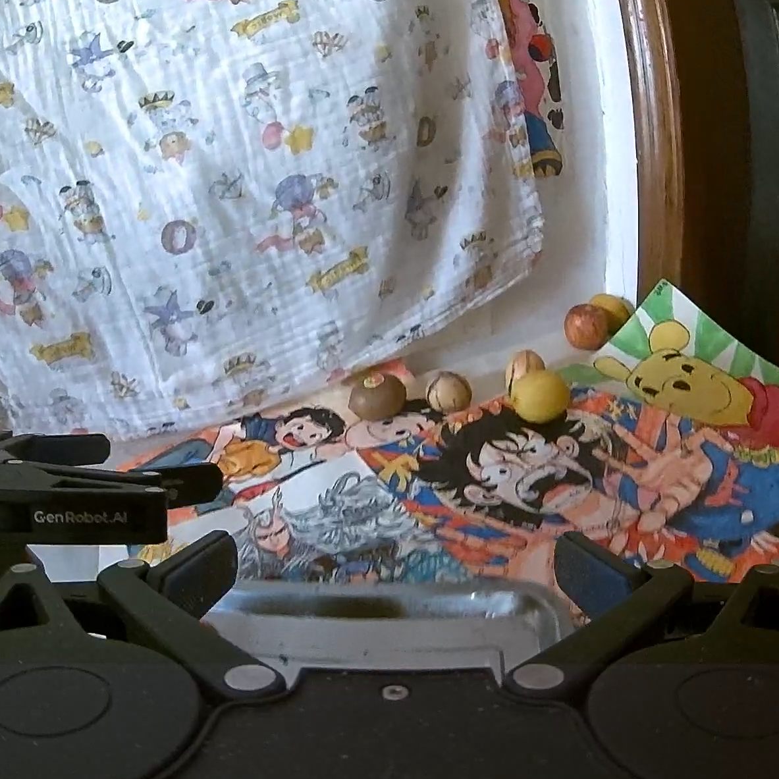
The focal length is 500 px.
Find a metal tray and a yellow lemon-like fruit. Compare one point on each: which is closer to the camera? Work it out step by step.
Metal tray: pixel (479, 624), depth ≈ 29.8 cm
Yellow lemon-like fruit: pixel (541, 392), depth ≈ 49.1 cm
Depths: 29.8 < 49.1
Closer to the camera: metal tray
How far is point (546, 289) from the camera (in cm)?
67.2
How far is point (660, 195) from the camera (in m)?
0.55
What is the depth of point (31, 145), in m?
0.33
